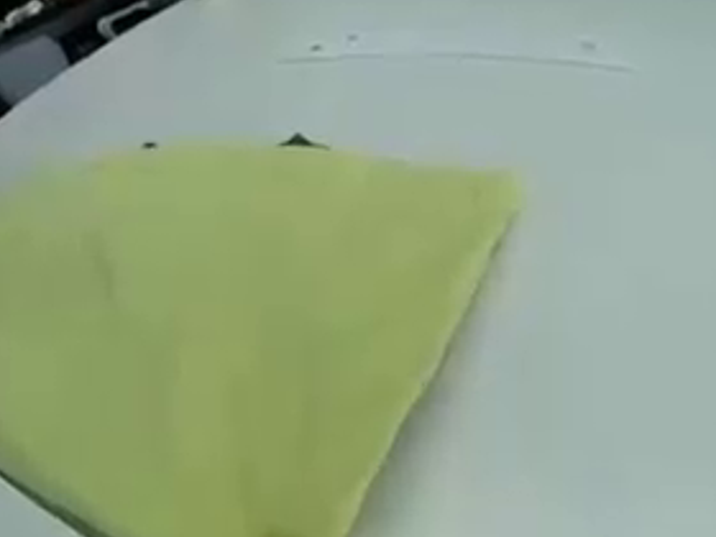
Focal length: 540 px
I'd like the distance from the camera to pixel (315, 441).
Approximately 6.0 in.

Tell me the distance from the viewpoint to pixel (359, 464).
Approximately 5.7 in.

I'd like to know which is nearer the camera: pixel (259, 34) or pixel (167, 256).
Pixel (167, 256).

Which object lies further away from the lens, pixel (180, 200) or pixel (412, 14)?
Pixel (412, 14).

Less than 13 in between the lens and pixel (116, 251)? True or false?
True.

